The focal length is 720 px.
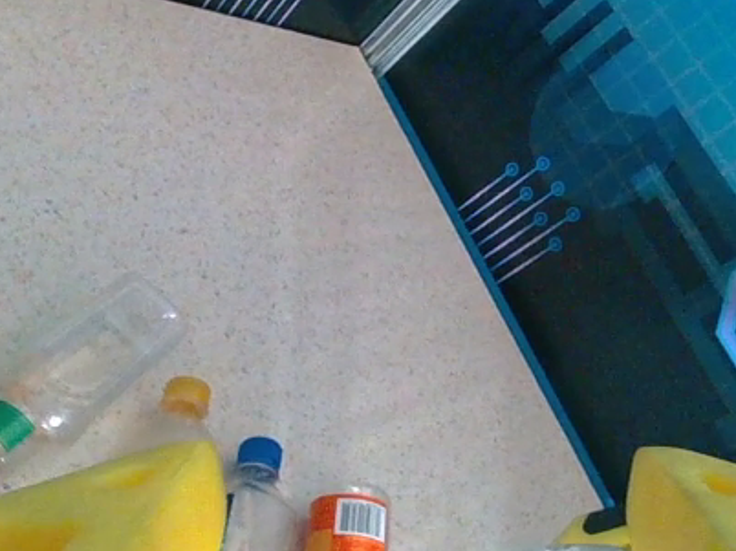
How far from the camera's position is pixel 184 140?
25.93 inches

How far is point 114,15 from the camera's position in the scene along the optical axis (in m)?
0.680

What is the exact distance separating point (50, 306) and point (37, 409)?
106 mm

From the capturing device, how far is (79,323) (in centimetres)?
48.9

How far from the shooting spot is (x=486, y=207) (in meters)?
0.910

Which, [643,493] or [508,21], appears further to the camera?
[508,21]

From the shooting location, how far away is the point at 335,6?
87.5cm

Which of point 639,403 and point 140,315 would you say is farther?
point 639,403

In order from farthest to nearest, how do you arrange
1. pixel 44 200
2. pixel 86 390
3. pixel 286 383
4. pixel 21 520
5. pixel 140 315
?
pixel 286 383 > pixel 44 200 > pixel 140 315 > pixel 86 390 > pixel 21 520

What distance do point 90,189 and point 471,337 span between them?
427 mm

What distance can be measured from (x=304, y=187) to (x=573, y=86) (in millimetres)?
344

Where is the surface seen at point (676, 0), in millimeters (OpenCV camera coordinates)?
(333, -296, 726)

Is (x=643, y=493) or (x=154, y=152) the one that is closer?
(x=643, y=493)

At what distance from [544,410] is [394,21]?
53.8 centimetres

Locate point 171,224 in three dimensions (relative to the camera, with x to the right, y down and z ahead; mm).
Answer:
(-162, -43, 599)

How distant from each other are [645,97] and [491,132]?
20.2 centimetres

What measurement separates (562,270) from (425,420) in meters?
0.285

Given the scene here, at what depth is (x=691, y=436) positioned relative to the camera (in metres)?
0.769

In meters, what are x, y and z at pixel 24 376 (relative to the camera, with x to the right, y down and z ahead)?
(-0.201, 0.058, 0.436)

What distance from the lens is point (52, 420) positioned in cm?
41.2

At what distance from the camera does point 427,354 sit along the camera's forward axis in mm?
730

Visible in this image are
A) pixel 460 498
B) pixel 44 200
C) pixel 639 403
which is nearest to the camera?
pixel 44 200

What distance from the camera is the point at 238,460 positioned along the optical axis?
0.501 meters
